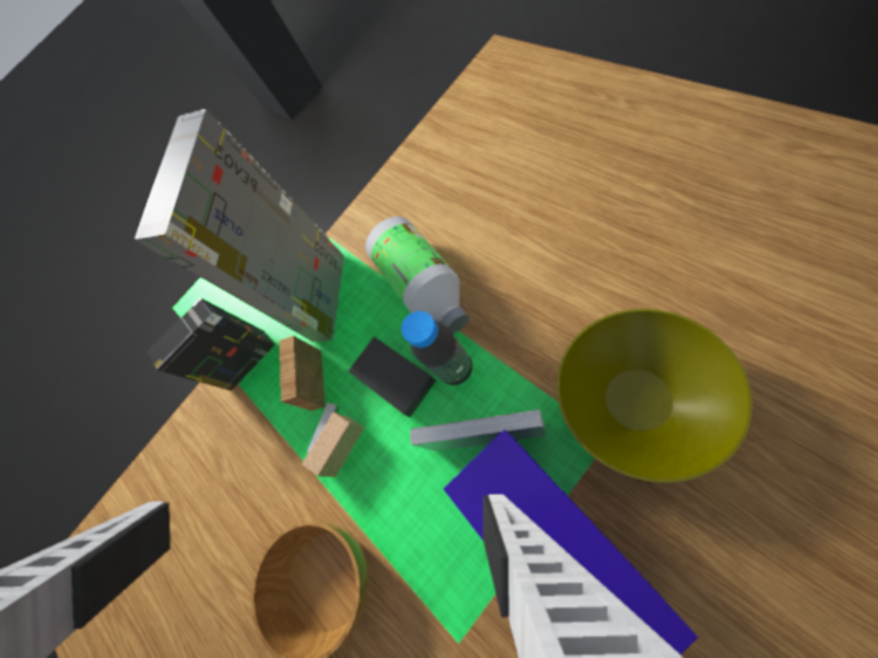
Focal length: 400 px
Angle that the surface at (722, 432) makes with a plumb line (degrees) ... 41
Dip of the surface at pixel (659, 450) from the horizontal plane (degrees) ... 45
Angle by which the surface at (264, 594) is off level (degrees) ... 82
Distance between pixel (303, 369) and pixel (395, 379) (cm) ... 11.2
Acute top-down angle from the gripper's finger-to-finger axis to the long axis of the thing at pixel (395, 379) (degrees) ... 38
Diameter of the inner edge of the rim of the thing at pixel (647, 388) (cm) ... 15.1
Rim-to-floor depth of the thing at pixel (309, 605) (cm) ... 4.2
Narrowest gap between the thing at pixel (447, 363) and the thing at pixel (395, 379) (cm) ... 0.5
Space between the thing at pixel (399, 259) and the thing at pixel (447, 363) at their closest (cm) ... 0.9
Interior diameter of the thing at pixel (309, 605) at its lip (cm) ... 11.1
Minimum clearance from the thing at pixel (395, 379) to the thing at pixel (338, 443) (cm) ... 4.1
